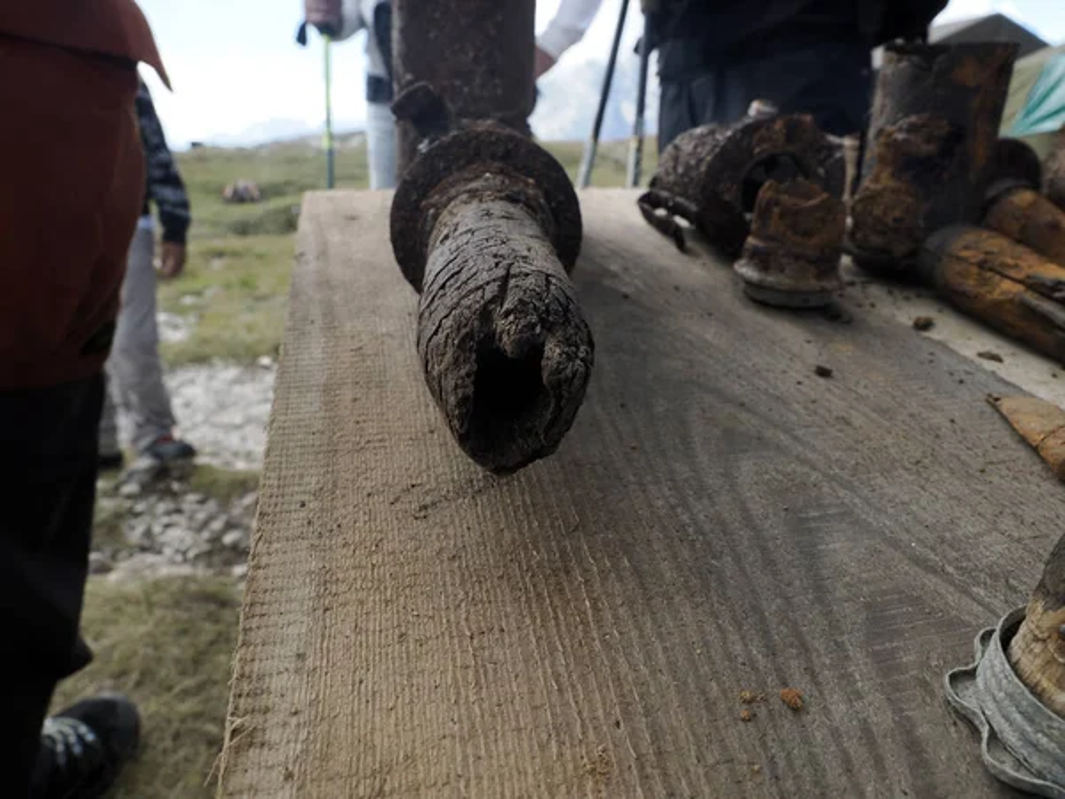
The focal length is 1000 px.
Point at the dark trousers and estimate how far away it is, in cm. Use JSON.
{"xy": [773, 82], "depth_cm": 188.6}
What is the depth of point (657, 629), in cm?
85.9
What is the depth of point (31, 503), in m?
1.062
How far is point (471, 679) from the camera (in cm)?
82.9
